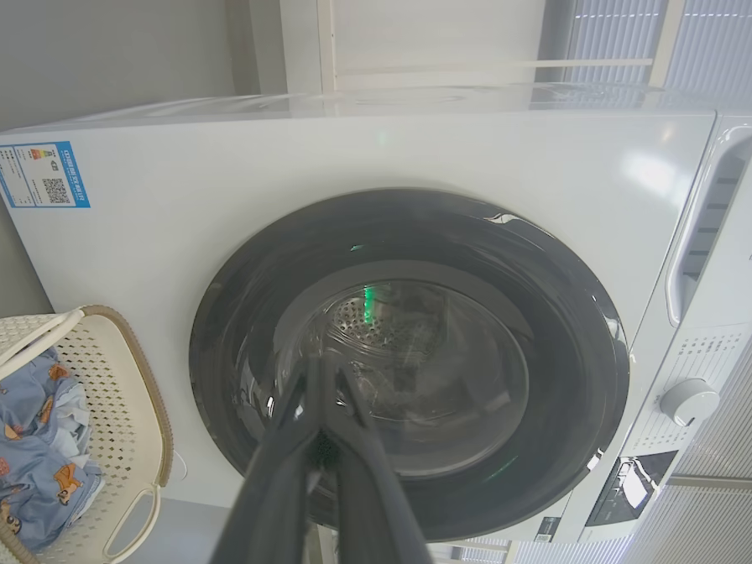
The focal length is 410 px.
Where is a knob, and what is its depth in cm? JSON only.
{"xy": [691, 399], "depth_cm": 40.6}
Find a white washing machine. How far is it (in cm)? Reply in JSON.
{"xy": [523, 240], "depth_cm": 32.7}
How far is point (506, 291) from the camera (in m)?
0.37
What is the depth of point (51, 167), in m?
0.39
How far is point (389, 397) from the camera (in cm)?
52.8
